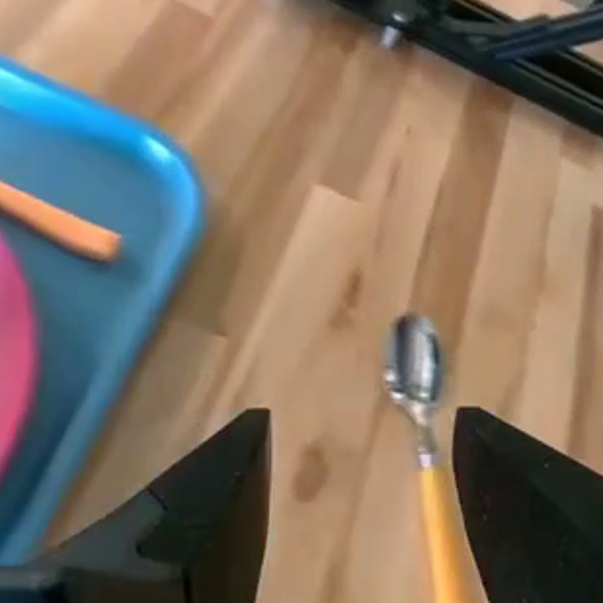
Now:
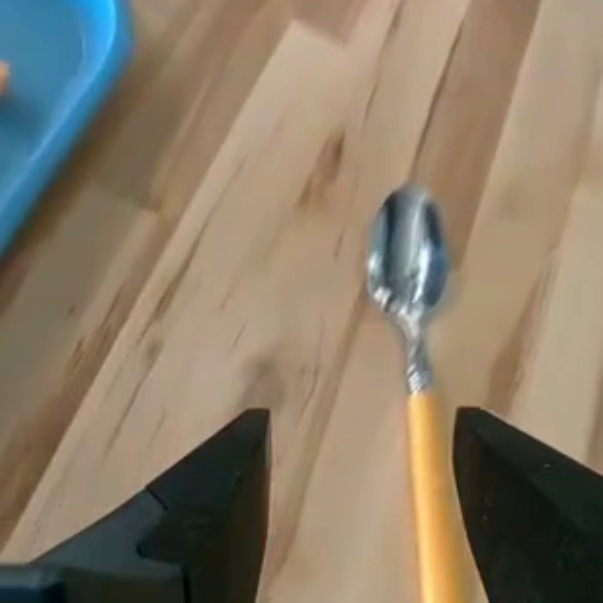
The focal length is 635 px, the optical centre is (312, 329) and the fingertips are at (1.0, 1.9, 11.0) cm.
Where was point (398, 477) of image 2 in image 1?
[416, 532]
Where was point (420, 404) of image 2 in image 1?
[430, 476]
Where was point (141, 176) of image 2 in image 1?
[214, 311]
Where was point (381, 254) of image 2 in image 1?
[394, 364]
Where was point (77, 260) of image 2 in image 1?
[172, 378]
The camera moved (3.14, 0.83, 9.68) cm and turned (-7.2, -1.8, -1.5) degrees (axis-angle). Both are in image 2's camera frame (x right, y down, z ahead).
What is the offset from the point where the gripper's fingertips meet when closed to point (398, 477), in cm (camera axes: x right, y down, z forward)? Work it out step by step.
Match in image 1: (416, 532)
Lens distortion: small
Corrected for the turn = (416, 532) rotated by (7.2, 1.8, 1.5) degrees = (429, 451)
Shift in x = 429 - 398 = 31 px
Pixels from centre = 429 - 312 = 117 px
Depth = (focal length * move right - pixels from centre * move ahead) / shift = (635 * 3.14 - 117 * 9.68) / 31 = (1993.9 - 1132.56) / 31 = 861.34 / 31 = 27.8 cm
Right of the camera = (x - centre x) * depth / focal length = (398 - 312) * 27.8 / 635 = 3.8 cm
Down from the camera = (y - centre y) * depth / focal length = (477 - 329) * 27.8 / 635 = 6.5 cm
Offset = (right, down, depth) - fingertips = (3.8, 6.5, 27.8) - (1.0, 1.9, 11.0) = (2.8, 4.6, 16.8) cm
Between the fingers? no
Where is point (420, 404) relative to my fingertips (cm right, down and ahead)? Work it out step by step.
Match in image 1: (430, 476)
Lens distortion: small
Corrected for the turn = (430, 476) rotated by (7.2, 1.8, 1.5) degrees = (445, 398)
Shift in x = 445 - 420 = 25 px
Pixels from centre = 445 - 312 = 133 px
Depth = (focal length * move right - pixels from centre * move ahead) / shift = (635 * 3.14 - 133 * 9.68) / 25 = (1993.9 - 1287.44) / 25 = 706.46 / 25 = 28.3 cm
Right of the camera = (x - centre x) * depth / focal length = (420 - 312) * 28.3 / 635 = 4.8 cm
Down from the camera = (y - centre y) * depth / focal length = (404 - 329) * 28.3 / 635 = 3.3 cm
Offset = (right, down, depth) - fingertips = (4.8, 3.3, 28.3) - (1.0, 1.9, 11.0) = (3.8, 1.4, 17.3) cm
Between the fingers? no
